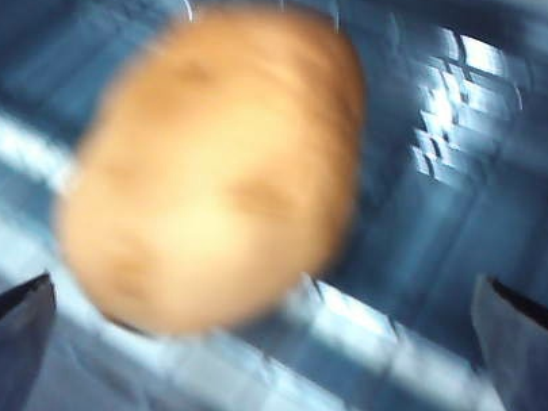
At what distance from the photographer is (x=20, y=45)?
0.28m

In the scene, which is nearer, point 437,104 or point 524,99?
point 524,99

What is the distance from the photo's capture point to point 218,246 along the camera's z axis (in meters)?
0.15

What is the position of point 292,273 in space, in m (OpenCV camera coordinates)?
(0.005, 0.018, 0.159)

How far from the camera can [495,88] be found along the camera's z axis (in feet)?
0.79

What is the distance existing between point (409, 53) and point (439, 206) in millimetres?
64

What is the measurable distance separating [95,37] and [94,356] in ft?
0.74

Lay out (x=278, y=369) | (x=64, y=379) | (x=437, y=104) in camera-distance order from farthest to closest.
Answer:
(x=437, y=104)
(x=278, y=369)
(x=64, y=379)

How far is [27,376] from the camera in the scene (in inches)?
3.58

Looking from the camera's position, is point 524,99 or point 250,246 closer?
point 250,246

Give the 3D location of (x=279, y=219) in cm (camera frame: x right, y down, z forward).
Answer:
(0.1, 0.4, 15.1)

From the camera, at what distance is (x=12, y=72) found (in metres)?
0.28

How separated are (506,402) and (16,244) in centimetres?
21.5

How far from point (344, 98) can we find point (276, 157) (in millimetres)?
30

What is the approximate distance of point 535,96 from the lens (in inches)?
9.35

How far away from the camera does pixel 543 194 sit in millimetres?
249

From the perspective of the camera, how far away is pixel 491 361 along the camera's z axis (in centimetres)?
9.5

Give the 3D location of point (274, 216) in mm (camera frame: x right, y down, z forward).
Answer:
(0, 3, 150)

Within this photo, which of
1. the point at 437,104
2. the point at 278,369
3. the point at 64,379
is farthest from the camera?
the point at 437,104

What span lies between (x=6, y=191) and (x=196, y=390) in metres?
0.12

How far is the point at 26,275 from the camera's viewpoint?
0.812 feet

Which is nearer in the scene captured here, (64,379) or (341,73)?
(64,379)

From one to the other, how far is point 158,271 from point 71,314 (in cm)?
10.3
